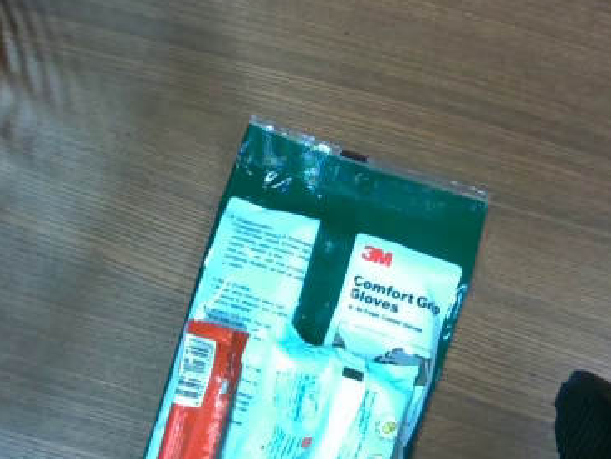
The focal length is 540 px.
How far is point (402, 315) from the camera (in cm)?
29.0
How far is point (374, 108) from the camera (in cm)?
31.5
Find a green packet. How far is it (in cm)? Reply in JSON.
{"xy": [336, 271], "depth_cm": 29.3}
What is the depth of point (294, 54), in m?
0.32
